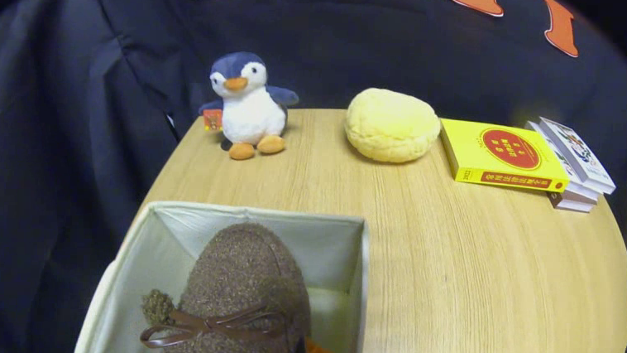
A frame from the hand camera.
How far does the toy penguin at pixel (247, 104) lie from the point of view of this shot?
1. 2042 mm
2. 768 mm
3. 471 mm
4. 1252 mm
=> 3
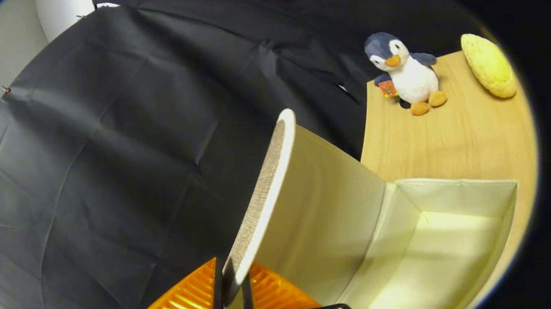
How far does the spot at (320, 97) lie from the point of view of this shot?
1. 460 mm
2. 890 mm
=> 2
